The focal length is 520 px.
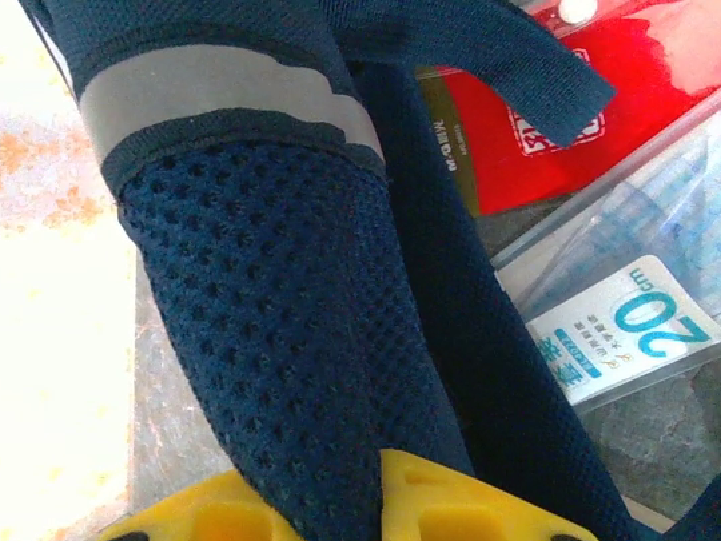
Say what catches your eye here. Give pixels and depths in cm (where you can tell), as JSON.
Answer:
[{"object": "red packet", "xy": [664, 56], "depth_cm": 19.3}, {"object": "clear ruler pack", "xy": [637, 317]}]

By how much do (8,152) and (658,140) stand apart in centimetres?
44.3

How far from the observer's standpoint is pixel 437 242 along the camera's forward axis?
19.8 centimetres

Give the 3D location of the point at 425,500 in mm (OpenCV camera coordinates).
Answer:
(9, 32, 71)

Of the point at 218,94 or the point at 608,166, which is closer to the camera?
the point at 218,94

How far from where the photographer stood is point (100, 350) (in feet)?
1.92

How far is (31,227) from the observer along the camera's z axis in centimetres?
44.7

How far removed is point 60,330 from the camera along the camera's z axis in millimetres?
529

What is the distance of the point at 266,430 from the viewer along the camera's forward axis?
6.5 cm

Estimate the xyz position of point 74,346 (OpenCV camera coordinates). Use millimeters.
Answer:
(-309, 82, 551)

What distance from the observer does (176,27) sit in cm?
7.8

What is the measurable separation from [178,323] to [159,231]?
0.043 feet

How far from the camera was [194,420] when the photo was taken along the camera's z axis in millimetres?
530

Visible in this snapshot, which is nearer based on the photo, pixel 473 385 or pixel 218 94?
pixel 218 94

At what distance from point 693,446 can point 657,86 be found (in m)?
0.16

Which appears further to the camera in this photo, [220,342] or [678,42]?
[678,42]

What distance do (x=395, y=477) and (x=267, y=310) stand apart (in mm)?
32

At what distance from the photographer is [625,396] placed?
246 mm
